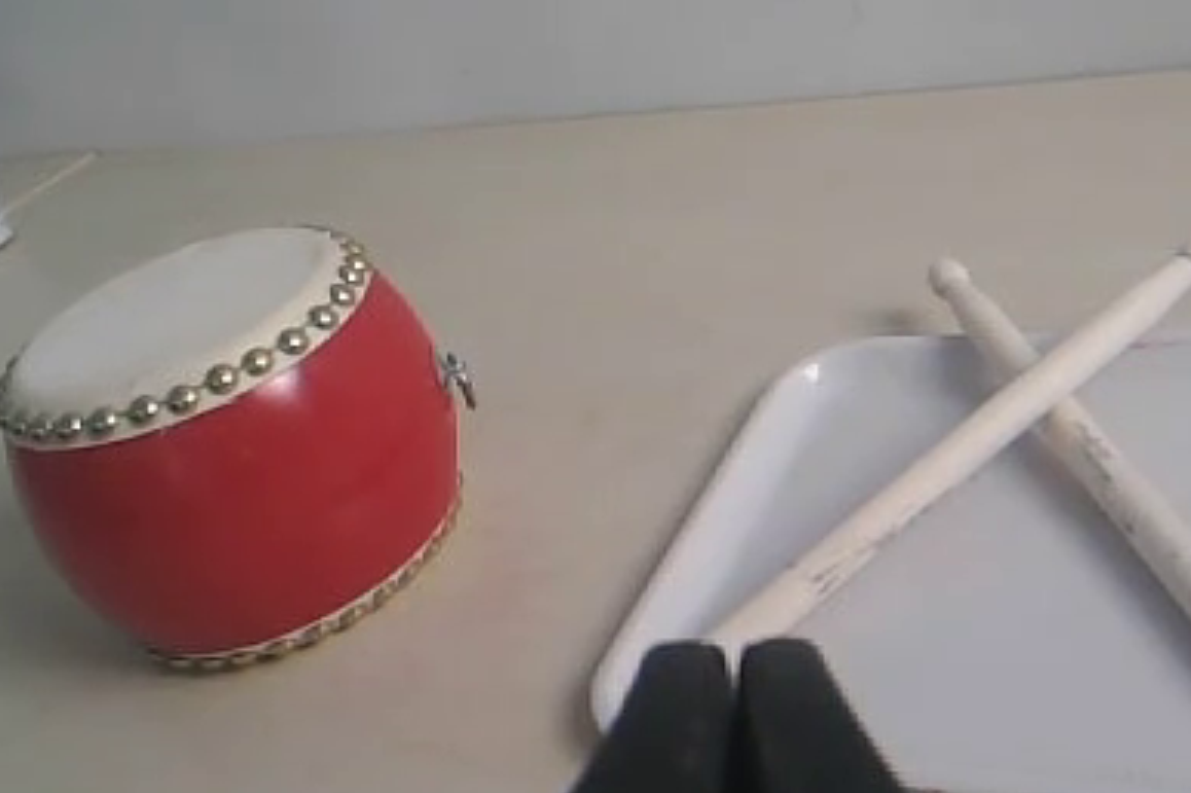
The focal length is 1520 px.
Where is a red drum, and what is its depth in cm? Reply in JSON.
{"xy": [226, 424], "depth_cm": 43.9}
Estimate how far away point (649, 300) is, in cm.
63.6
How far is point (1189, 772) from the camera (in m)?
0.356
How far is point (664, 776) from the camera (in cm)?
9.3
